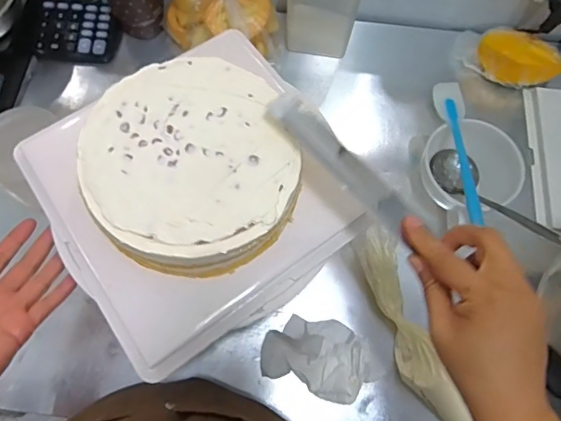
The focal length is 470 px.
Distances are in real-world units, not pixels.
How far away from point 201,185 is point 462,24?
577 mm

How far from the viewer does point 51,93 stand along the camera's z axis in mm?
667

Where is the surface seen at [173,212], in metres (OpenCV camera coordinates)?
(-0.087, 0.001, 0.377)

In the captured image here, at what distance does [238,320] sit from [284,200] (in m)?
0.121

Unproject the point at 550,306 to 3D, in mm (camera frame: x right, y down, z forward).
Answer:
(284, 101, 501)

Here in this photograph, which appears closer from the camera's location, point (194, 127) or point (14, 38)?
point (194, 127)

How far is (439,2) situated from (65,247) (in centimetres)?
63.2

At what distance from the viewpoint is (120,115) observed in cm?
40.5

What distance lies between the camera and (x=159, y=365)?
40.5cm

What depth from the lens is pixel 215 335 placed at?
0.419 m

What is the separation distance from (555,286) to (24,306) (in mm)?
524

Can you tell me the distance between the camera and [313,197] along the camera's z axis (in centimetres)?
44.7

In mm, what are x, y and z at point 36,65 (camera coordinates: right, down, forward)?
(-358, -213, 668)

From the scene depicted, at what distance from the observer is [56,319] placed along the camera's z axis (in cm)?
56.0

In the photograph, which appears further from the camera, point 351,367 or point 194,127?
point 351,367

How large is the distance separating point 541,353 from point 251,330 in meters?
0.322

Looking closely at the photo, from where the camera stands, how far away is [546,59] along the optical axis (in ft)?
2.137

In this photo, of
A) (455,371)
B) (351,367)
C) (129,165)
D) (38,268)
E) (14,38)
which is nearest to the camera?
(455,371)

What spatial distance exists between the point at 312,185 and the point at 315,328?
0.636 ft

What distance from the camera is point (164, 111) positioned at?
0.407 meters

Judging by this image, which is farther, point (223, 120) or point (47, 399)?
point (47, 399)

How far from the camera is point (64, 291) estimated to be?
43.9 centimetres

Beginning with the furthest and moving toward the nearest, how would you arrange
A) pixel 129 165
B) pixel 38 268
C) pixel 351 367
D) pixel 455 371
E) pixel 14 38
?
pixel 14 38 → pixel 351 367 → pixel 38 268 → pixel 129 165 → pixel 455 371
